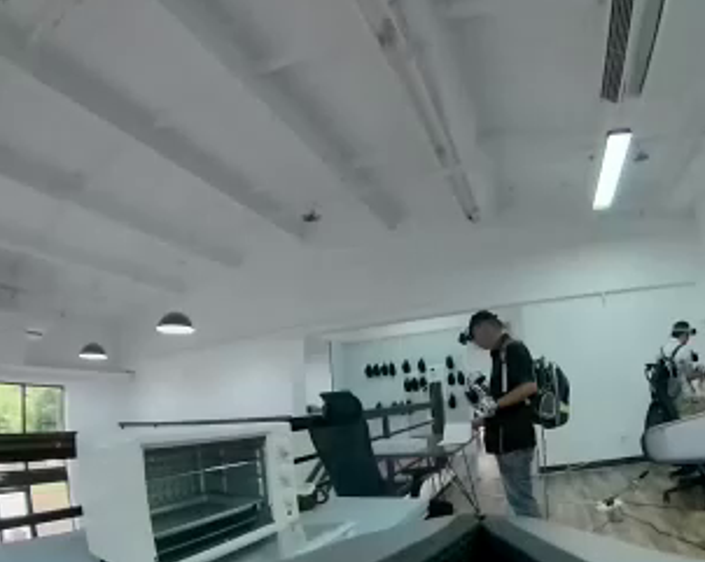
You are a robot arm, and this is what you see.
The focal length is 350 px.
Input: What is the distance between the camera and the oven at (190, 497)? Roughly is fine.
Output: The oven at (190, 497) lies at roughly 33 inches from the camera.
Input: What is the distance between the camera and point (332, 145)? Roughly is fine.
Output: Point (332, 145) lies at roughly 151 inches from the camera.
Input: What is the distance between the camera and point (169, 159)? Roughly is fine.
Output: Point (169, 159) lies at roughly 149 inches from the camera.
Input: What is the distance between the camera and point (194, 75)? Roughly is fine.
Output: Point (194, 75) lies at roughly 118 inches from the camera.
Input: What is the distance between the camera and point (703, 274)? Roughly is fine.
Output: Point (703, 274) lies at roughly 115 inches from the camera.
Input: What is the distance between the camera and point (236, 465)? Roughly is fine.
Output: Point (236, 465) lies at roughly 33 inches from the camera.
